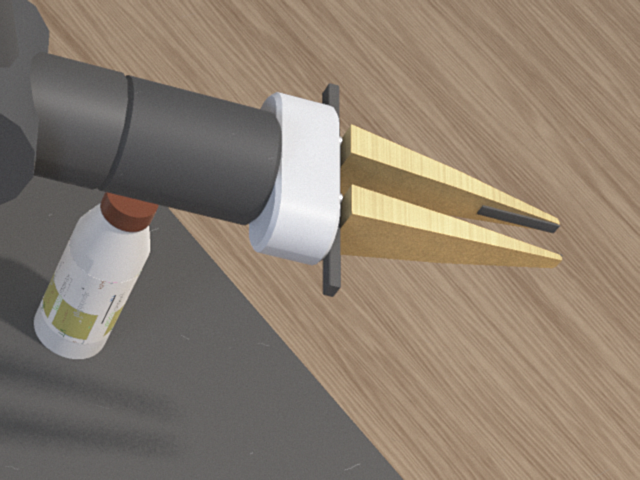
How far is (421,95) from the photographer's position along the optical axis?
274.8 cm

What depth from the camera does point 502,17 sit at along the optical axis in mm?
2897

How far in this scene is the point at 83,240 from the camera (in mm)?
1336

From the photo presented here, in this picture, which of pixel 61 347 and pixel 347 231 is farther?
pixel 61 347

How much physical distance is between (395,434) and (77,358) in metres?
1.032

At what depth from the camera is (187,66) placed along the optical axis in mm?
2634

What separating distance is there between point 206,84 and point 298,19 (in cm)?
18.2

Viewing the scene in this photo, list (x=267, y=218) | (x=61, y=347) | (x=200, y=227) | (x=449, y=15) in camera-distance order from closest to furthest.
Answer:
1. (x=267, y=218)
2. (x=61, y=347)
3. (x=200, y=227)
4. (x=449, y=15)

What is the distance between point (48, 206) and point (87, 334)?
0.119 metres

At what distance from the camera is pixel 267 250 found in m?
1.126

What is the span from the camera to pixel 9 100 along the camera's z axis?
1.061 m

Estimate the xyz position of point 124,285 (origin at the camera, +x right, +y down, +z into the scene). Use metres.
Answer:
(-0.110, 0.026, 1.352)

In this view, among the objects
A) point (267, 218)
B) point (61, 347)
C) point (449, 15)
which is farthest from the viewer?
point (449, 15)

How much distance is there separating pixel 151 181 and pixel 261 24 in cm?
163.2

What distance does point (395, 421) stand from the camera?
2407mm

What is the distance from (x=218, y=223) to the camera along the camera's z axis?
2.496m

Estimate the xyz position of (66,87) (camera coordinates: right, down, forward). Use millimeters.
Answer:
(-115, -69, 1089)

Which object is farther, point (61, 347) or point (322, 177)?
point (61, 347)

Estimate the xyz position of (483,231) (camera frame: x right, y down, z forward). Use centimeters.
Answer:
(8.0, -0.4, 116.8)

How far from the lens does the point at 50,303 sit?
54.17 inches

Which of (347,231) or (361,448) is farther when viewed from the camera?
(361,448)

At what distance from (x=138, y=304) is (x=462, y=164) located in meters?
1.291

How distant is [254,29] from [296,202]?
63.49 inches
